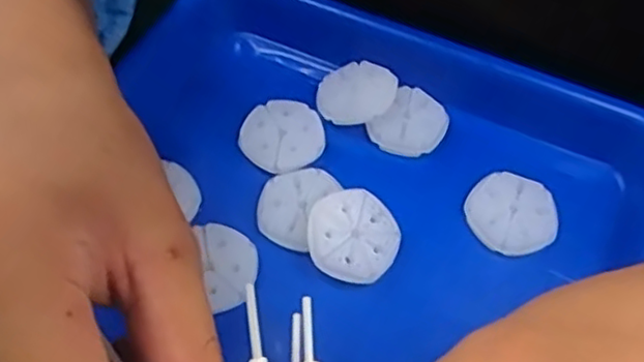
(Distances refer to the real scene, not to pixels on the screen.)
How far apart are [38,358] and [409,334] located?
0.17 metres

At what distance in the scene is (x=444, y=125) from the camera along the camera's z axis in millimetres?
319

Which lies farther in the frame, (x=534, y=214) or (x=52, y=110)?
(x=534, y=214)

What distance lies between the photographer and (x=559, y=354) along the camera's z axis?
0.16m

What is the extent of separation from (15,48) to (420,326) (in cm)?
18.5

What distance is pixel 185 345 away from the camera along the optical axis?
0.17m

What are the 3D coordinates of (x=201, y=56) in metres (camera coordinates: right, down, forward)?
(-0.060, -0.063, 0.342)

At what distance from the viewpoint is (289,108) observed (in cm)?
31.9

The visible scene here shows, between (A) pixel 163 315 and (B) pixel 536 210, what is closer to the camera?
(A) pixel 163 315

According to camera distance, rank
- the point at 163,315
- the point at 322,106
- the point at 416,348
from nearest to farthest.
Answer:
the point at 163,315
the point at 416,348
the point at 322,106

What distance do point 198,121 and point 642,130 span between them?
0.672 feet

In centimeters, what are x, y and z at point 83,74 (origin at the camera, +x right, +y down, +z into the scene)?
(-7.2, -3.2, 20.7)

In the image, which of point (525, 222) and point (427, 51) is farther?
point (427, 51)

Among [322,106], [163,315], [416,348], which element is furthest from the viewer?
[322,106]

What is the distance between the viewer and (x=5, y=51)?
0.22 metres

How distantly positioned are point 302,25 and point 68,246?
230 mm

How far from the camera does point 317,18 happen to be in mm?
357

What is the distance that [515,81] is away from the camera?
337 mm

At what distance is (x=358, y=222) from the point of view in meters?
0.28

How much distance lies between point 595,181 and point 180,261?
205 mm

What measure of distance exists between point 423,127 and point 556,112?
65 millimetres

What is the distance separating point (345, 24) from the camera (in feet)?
1.18

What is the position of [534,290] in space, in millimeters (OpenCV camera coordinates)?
(90, 46, 290)
